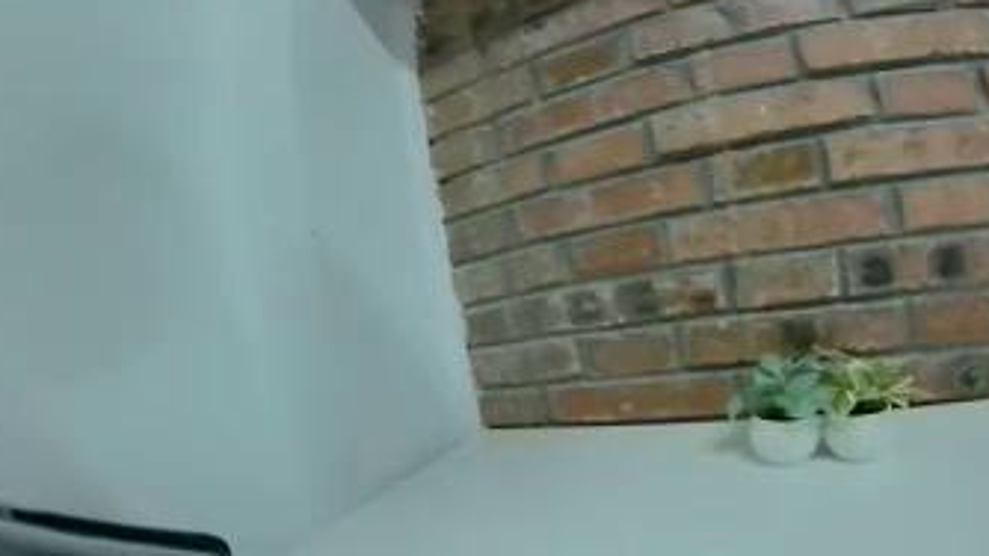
- how wide the small potted plant at (780,397) is?
- Close to 71 mm.
